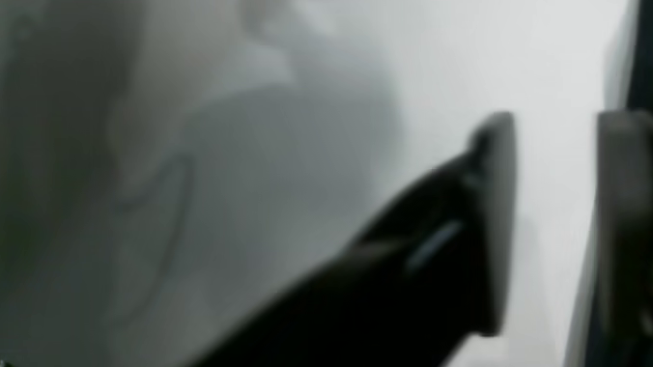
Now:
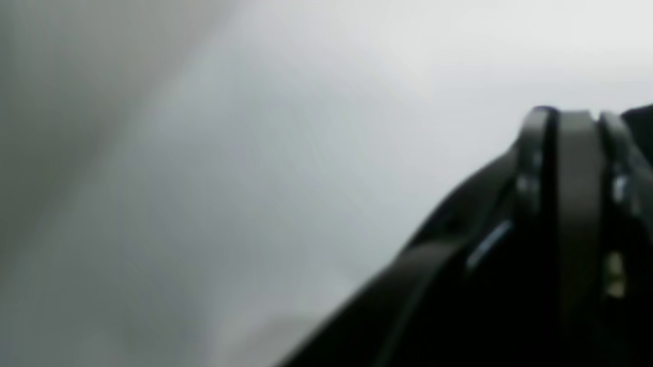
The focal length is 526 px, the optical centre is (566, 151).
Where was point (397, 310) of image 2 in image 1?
on the gripper
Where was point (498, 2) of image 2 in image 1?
out of view
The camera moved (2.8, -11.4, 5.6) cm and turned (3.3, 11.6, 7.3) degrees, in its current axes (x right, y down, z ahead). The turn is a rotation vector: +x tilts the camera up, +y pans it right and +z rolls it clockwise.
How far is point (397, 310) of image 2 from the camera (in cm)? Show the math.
Match in image 1: it moves with the camera, so can't triangulate
Depth ~ 6.6 cm
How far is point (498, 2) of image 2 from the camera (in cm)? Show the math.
Match in image 1: out of view, so can't triangulate
Depth ~ 19.5 cm
